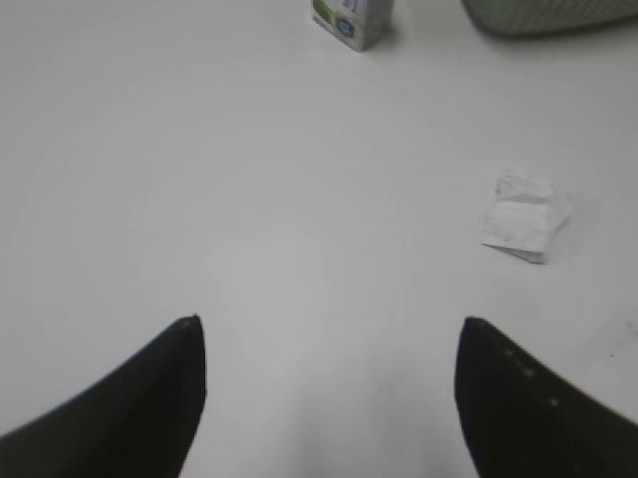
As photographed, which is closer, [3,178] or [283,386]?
[283,386]

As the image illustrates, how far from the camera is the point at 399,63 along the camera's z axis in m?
0.423

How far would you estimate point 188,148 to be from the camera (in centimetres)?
39.5

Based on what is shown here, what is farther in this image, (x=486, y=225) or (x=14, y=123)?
(x=14, y=123)

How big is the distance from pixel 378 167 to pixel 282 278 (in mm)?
115

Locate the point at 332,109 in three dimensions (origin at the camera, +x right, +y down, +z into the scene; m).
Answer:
(0.008, -0.096, 0.406)

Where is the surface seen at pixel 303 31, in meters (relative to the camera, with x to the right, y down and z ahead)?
(-0.017, -0.174, 0.441)

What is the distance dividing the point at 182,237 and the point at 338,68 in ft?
0.642

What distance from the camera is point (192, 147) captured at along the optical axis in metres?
0.395

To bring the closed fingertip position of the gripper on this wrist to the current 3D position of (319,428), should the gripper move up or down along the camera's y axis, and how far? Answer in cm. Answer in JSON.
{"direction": "down", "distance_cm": 9.7}

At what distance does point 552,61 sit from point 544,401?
41.0 cm

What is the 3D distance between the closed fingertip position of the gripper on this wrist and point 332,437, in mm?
215

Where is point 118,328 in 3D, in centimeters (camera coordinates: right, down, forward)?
(-14.0, 7.1, 33.9)

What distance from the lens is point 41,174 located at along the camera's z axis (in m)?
0.388

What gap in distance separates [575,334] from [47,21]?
20.13 inches

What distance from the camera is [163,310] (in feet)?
1.126

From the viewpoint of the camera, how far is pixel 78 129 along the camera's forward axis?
40.4cm

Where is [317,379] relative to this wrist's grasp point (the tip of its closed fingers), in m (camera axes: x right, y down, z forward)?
(-0.005, 0.070, 0.203)

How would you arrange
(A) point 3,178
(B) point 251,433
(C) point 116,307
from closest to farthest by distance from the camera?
(B) point 251,433
(C) point 116,307
(A) point 3,178

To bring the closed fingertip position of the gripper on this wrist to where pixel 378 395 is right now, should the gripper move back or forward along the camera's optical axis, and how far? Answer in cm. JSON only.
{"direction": "forward", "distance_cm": 19.8}

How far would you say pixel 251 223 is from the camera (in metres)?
0.368

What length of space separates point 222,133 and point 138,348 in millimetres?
176

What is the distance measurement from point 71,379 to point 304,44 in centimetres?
32.1

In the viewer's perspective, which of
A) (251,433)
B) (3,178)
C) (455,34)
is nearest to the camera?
(251,433)

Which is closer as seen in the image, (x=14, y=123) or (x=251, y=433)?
(x=251, y=433)

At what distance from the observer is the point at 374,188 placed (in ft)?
1.235

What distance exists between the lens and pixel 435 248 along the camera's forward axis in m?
0.356
